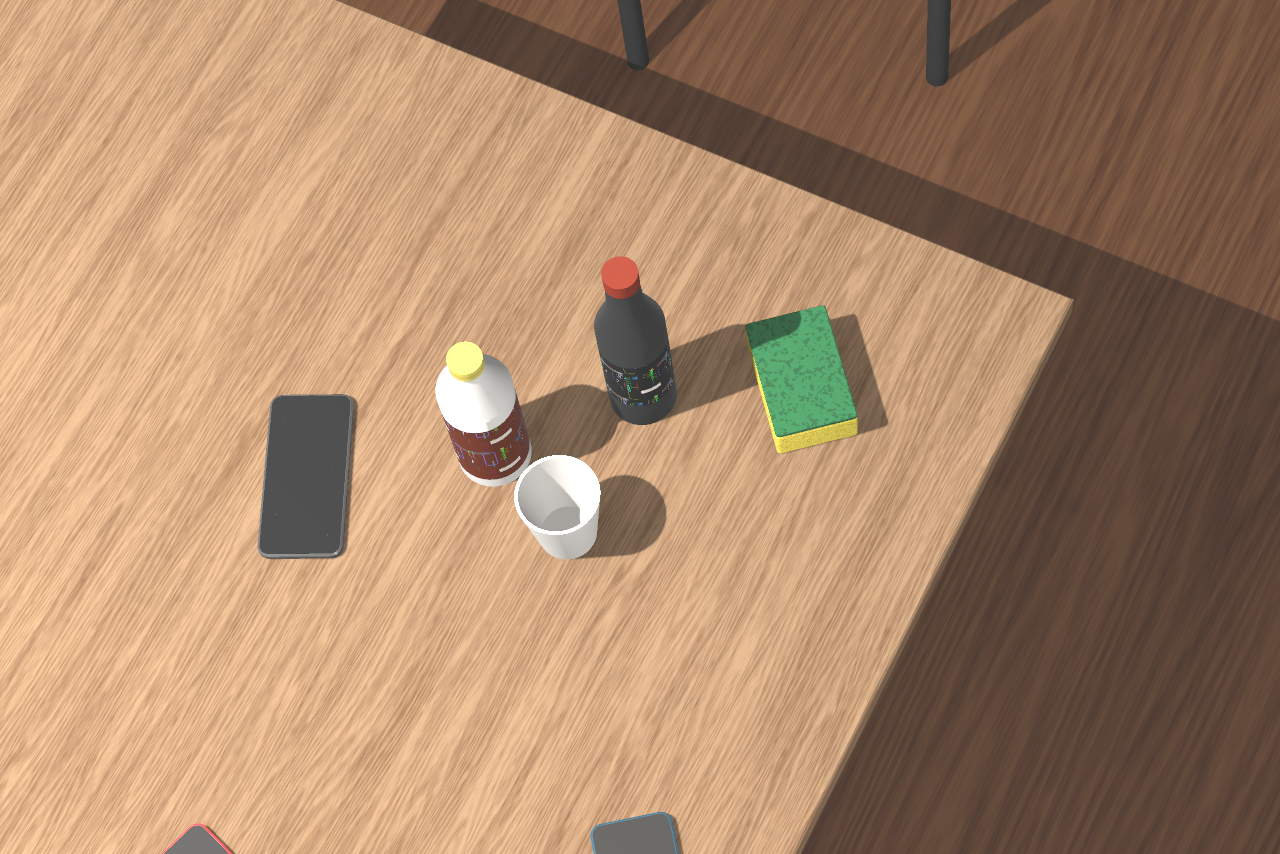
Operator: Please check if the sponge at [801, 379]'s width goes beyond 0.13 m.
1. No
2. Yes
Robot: 1
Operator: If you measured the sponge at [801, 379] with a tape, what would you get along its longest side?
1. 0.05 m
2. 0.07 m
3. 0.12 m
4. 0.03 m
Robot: 3
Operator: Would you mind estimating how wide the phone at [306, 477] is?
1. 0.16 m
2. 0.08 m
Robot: 2
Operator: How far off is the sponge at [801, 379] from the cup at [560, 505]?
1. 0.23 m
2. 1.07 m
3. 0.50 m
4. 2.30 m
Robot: 1
